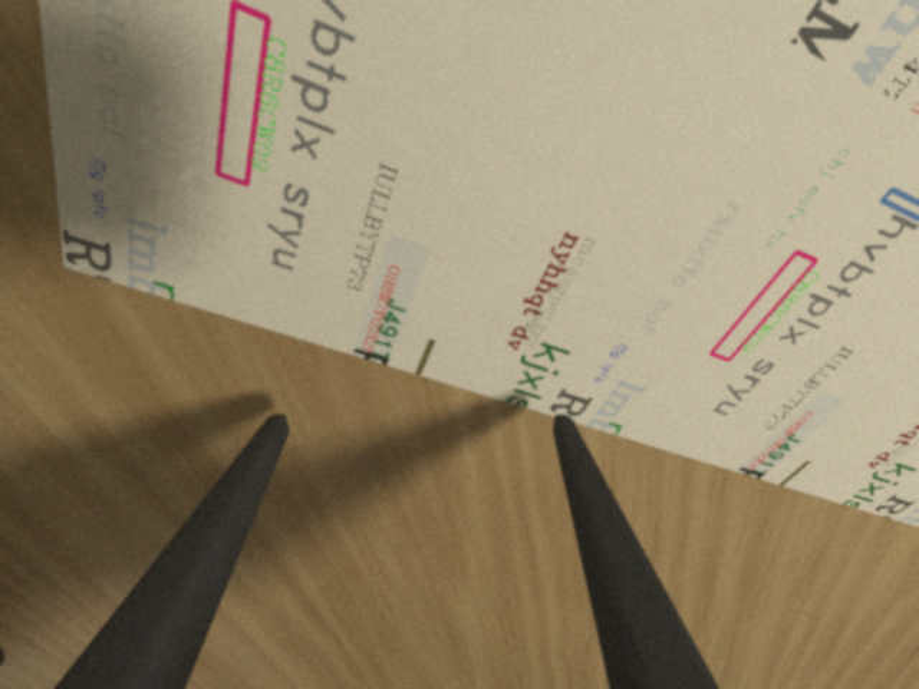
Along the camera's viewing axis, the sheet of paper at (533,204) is 10 cm out.
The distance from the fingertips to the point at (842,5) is 12 cm.
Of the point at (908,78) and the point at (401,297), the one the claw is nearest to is the point at (401,297).
